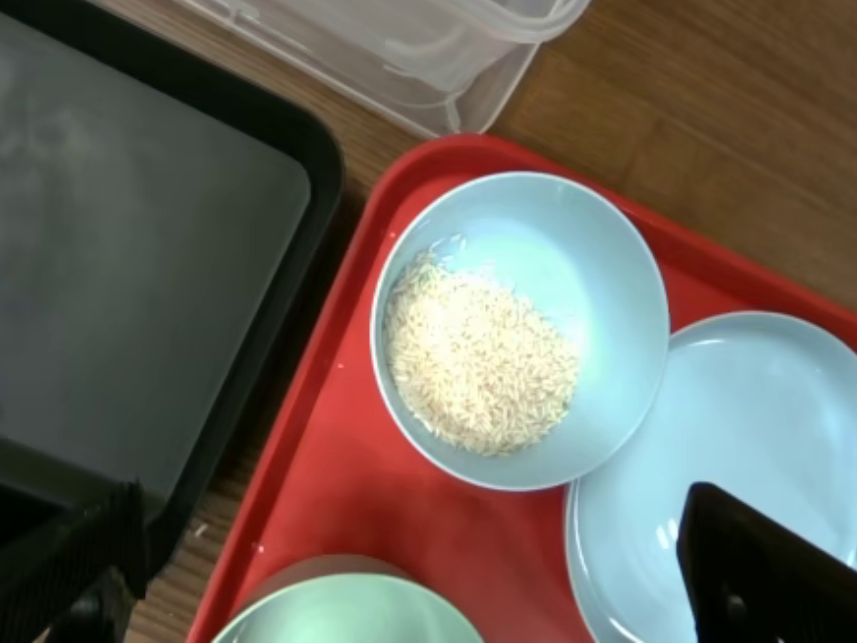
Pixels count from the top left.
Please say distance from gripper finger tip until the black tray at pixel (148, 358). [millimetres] 191 millimetres.
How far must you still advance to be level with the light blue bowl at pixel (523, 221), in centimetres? 18.5 centimetres.
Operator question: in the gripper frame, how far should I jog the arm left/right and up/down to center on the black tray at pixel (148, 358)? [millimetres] Left 107 millimetres, down 64 millimetres.
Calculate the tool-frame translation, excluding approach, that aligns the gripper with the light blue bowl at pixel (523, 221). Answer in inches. Right 1.8 inches, down 0.8 inches.
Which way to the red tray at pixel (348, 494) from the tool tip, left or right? Left.
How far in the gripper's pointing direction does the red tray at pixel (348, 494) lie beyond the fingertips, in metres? 0.135 metres.
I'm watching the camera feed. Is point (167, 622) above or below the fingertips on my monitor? Below.
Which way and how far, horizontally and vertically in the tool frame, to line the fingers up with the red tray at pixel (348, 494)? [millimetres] Left 29 millimetres, down 125 millimetres.
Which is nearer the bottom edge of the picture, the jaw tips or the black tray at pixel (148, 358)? The jaw tips.
